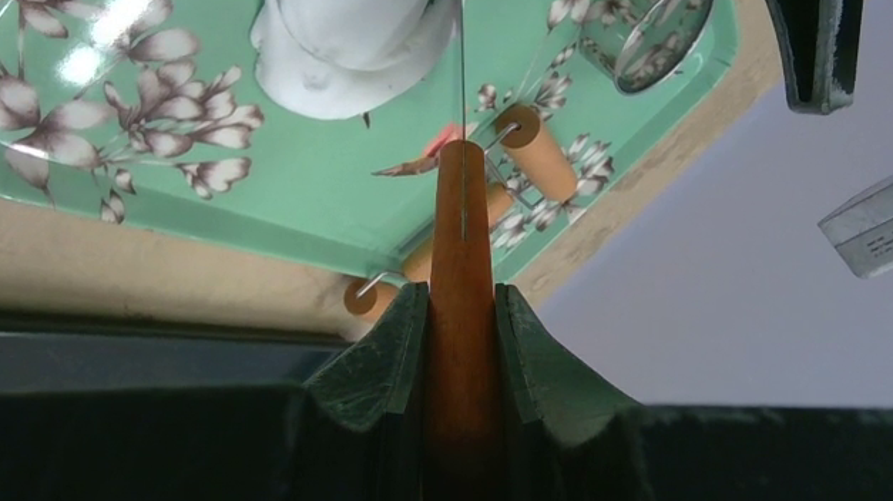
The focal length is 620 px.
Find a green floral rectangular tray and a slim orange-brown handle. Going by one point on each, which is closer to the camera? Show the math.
Green floral rectangular tray: at (98, 113), depth ≈ 23.5 cm
Slim orange-brown handle: at (463, 404), depth ≈ 9.7 cm
Comparison: 9.7 < 23.5
Closer to the camera: slim orange-brown handle
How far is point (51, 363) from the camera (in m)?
0.323
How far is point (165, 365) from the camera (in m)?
0.382
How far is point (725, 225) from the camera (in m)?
0.683
